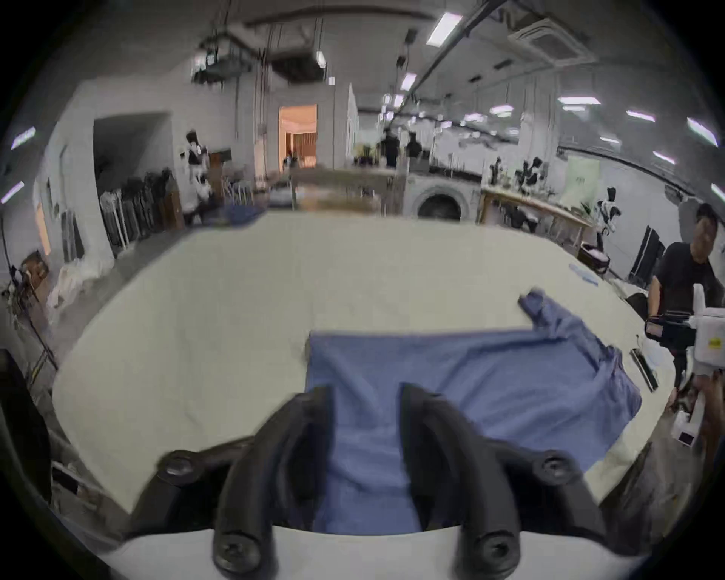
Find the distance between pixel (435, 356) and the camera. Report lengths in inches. 12.1
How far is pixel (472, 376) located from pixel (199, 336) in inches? 17.9
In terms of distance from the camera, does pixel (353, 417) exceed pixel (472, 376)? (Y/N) N
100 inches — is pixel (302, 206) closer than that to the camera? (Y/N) Y
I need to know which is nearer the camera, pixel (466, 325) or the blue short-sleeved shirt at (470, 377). blue short-sleeved shirt at (470, 377)
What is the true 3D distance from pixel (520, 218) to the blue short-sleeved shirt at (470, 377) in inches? 178.7
